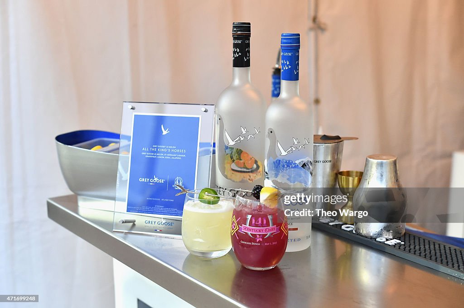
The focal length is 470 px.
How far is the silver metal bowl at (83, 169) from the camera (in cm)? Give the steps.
Edges: (87, 129), (87, 196)
Real size ≈ 15.2 cm
Size in the image = 196 − 129 = 67 px
Depth = focal length × real size ÷ size in the image = 470 × 15.2 ÷ 67 = 106.6 cm
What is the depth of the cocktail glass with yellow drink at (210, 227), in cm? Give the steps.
Edges: (207, 187), (207, 258)
Real size ≈ 11.9 cm
Size in the image = 258 − 187 = 71 px
Depth = focal length × real size ÷ size in the image = 470 × 11.9 ÷ 71 = 78.8 cm
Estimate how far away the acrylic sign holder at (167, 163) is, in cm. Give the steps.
Edges: (165, 102), (166, 235)
Real size ≈ 26.4 cm
Size in the image = √((166 − 165)² + (235 − 102)²) = 133 px
Depth = focal length × real size ÷ size in the image = 470 × 26.4 ÷ 133 = 93.3 cm
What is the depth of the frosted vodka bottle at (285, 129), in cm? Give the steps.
Edges: (289, 33), (288, 252)
Real size ≈ 38.4 cm
Size in the image = √((289 − 288)² + (252 − 33)²) = 219 px
Depth = focal length × real size ÷ size in the image = 470 × 38.4 ÷ 219 = 82.4 cm
